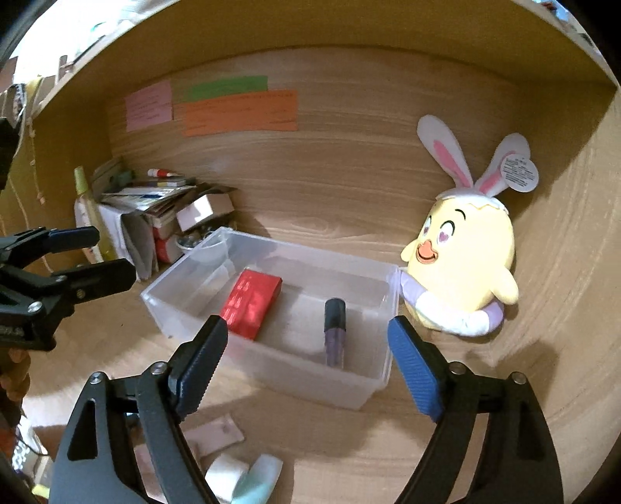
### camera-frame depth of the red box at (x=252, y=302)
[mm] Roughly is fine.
297 mm.

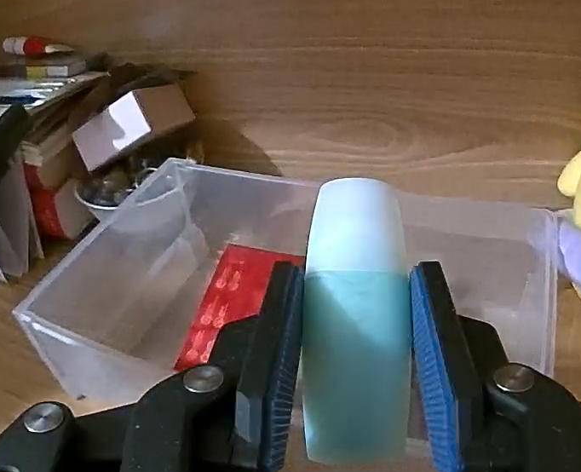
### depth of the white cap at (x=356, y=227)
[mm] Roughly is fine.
126 mm.

